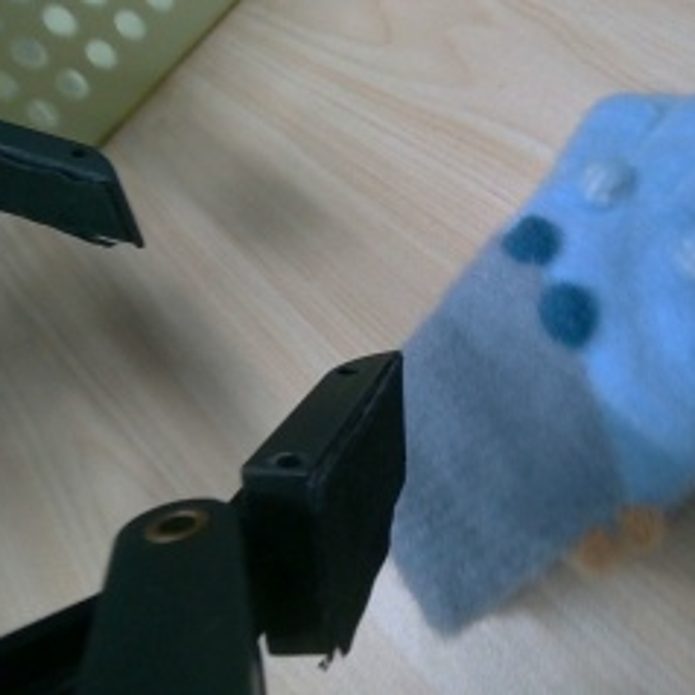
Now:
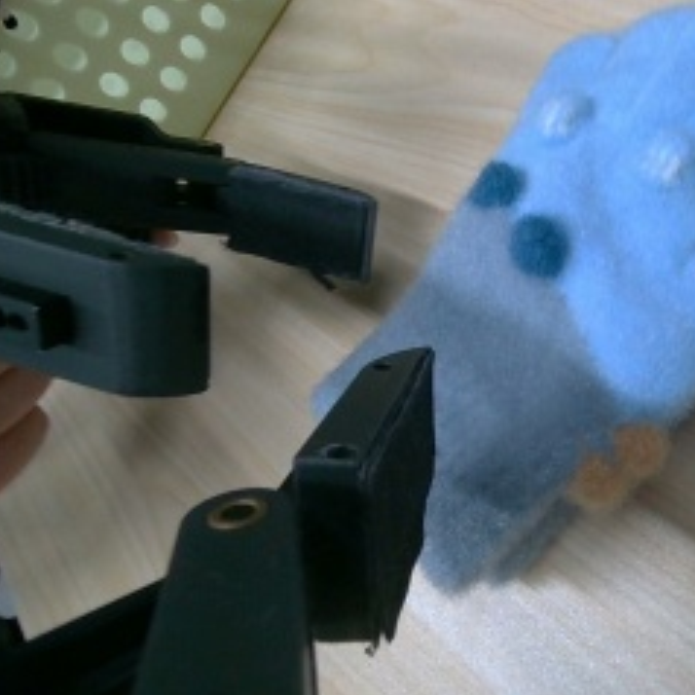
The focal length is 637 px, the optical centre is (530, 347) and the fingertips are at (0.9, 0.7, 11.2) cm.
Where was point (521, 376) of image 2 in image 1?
[535, 437]
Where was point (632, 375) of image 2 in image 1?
[643, 459]
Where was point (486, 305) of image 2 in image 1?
[504, 354]
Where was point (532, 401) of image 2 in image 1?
[545, 466]
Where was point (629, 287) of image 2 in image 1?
[648, 373]
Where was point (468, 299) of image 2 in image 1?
[486, 344]
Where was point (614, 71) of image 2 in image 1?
[657, 146]
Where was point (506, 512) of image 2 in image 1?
[509, 569]
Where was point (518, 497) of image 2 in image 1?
[522, 557]
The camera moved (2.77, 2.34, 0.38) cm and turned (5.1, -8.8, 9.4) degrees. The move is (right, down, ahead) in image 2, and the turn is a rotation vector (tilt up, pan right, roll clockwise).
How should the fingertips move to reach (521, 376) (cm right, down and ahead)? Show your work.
Match in image 1: (535, 437)
Lens distortion: small
Corrected for the turn = (535, 437) rotated by (-5.1, 8.8, -9.4) degrees = (654, 487)
Parallax in x = 654 - 521 = 133 px
Pixels from centre = 654 - 530 = 124 px
Depth = (focal length · move right - pixels from centre · move ahead) / parallax = (637 · 2.77 - 124 · 0.38) / 133 = (1764.49 - 47.12) / 133 = 1717.37 / 133 = 12.9 cm
Right of the camera = (x - centre x) · depth / focal length = (521 - 530) · 12.9 / 637 = -0.2 cm
Down from the camera = (y - centre y) · depth / focal length = (376 - 347) · 12.9 / 637 = 0.6 cm
Offset = (right, down, depth) - fingertips = (-0.2, 0.6, 12.9) - (0.9, 0.7, 11.2) = (-1.1, -0.1, 1.7) cm
If I closed now, would that point be between the fingertips? no
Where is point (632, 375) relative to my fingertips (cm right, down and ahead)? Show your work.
Match in image 1: (643, 459)
Lens distortion: small
Corrected for the turn = (643, 459) rotated by (-5.1, 8.8, -9.4) degrees = (773, 495)
Parallax in x = 773 - 632 = 141 px
Pixels from centre = 773 - 530 = 243 px
Depth = (focal length · move right - pixels from centre · move ahead) / parallax = (637 · 2.77 - 243 · 0.38) / 141 = (1764.49 - 92.34) / 141 = 1672.15 / 141 = 11.9 cm
Right of the camera = (x - centre x) · depth / focal length = (632 - 530) · 11.9 / 637 = 1.9 cm
Down from the camera = (y - centre y) · depth / focal length = (375 - 347) · 11.9 / 637 = 0.5 cm
Offset = (right, down, depth) - fingertips = (1.9, 0.5, 11.9) - (0.9, 0.7, 11.2) = (1.0, -0.2, 0.7) cm
If I closed now, would that point be between the fingertips? maybe
